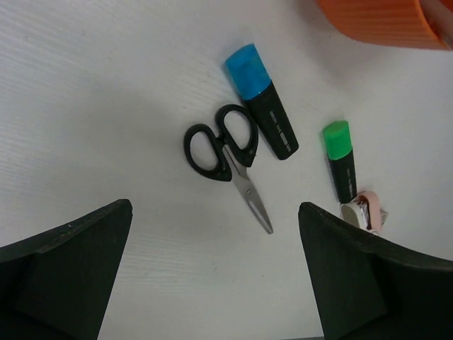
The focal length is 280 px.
Question: Where is the scissors @ (223, 152) left-right relative to the gripper fingers, and how far in inches?
Answer: 0.2 in to the right

Question: Tell me the gap between the fingertips and the green highlighter @ (340, 159).
A: 19.1 in
B: 11.7 in
C: 4.3 in
D: 7.1 in
Answer: D

Question: State the lateral offset of the blue highlighter @ (260, 110) with respect to the gripper tips.
A: 1.3 in to the left
B: 1.3 in to the right
Answer: B

Question: Suppose you drive the end effector forward by 2 in. Would you still come up short of the blue highlighter @ (260, 110)?
A: No
B: Yes
Answer: B

